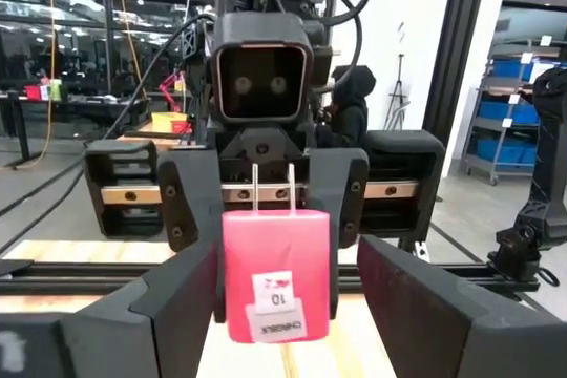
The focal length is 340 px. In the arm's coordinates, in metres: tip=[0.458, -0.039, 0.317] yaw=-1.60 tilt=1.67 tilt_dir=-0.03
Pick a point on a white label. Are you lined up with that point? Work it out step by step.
White label: pixel (277, 327)
Where the gripper would land, going straight down: (292, 251)
Offset right in the picture ~ -0.004 m
Offset up in the picture ~ -0.015 m
Picture right, in the arm's axes = (cos(yaw), sin(yaw)) = (cos(-1.60), sin(-1.60)) = (-0.029, -1.000)
Picture up, in the arm's axes = (-sin(yaw), cos(yaw)) = (1.000, -0.029)
Move = offset right * picture right + offset up * picture up = -0.004 * (-0.029, -1.000) + (-0.015) * (1.000, -0.029) = (-0.015, 0.004) m
New position = tip + move = (0.458, -0.039) + (-0.015, 0.004) = (0.443, -0.035) m
Distance to move = sqrt((-0.015)**2 + 0.004**2) = 0.016 m
Lined up (within 0.02 m)? 0.016 < 0.02, so yes
